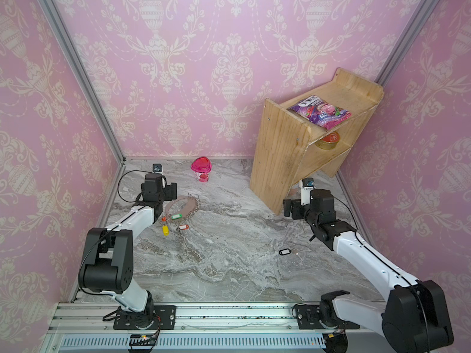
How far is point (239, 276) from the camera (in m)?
0.833
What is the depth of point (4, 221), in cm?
59.1
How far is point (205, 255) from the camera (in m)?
0.889
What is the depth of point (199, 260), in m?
0.874
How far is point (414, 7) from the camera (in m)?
0.740
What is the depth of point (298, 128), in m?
0.675
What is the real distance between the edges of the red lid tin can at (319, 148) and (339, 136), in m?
0.101
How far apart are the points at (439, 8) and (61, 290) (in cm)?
156.5
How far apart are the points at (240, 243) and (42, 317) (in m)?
0.706
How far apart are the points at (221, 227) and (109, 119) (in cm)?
74.8
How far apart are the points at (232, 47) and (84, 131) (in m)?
0.695
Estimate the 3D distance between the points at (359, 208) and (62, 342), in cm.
128.4
